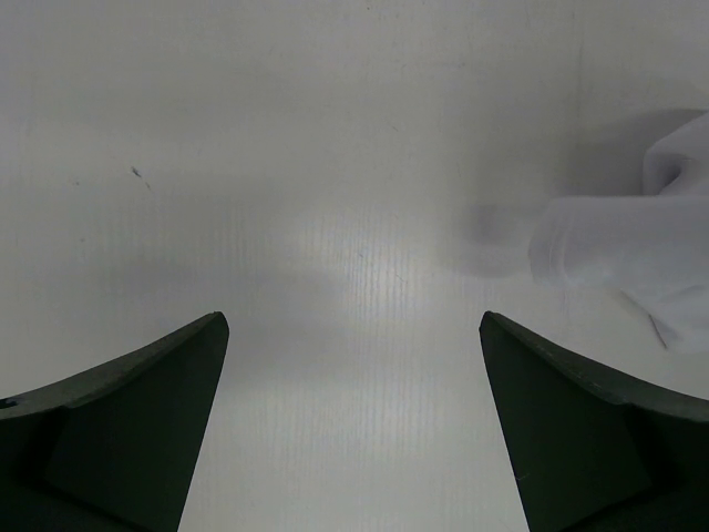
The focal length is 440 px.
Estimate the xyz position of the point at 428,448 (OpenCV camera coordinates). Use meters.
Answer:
(0.049, 0.121, 0.300)

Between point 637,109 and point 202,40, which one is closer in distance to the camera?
point 202,40

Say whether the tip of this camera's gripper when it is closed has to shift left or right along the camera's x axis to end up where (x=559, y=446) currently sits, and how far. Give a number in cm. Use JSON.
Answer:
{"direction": "right", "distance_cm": 4.5}

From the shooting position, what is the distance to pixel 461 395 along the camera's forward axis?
0.996 feet

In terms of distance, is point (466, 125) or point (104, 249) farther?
point (466, 125)

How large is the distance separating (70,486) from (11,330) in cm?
23.4

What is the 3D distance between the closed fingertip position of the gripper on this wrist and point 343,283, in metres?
0.136

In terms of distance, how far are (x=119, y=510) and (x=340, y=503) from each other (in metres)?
0.236

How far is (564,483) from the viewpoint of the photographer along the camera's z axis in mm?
90

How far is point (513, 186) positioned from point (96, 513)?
29.6cm

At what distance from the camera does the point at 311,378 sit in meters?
0.283

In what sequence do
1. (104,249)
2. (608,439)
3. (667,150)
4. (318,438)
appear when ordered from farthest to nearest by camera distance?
(667,150)
(318,438)
(104,249)
(608,439)

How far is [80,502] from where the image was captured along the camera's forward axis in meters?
0.072

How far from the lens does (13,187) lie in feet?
0.805

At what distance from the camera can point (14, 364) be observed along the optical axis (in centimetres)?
24.8

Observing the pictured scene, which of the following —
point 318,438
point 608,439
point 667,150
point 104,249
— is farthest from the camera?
point 667,150

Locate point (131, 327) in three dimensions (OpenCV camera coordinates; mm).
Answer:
(-136, 33, 260)

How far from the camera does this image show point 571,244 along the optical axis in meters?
0.220

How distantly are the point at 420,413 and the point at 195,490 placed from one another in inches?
6.02

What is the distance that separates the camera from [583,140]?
0.315 meters

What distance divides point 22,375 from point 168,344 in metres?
0.205

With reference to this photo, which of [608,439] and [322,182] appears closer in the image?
[608,439]

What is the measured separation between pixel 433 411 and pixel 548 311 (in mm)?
110

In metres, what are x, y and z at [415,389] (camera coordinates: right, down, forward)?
(0.040, 0.080, 0.297)

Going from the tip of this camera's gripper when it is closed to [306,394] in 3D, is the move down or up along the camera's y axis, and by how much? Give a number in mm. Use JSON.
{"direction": "down", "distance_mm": 61}

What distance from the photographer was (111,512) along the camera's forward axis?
0.265 ft

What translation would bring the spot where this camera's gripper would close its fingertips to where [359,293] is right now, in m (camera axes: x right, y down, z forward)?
(0.003, -0.004, 0.137)
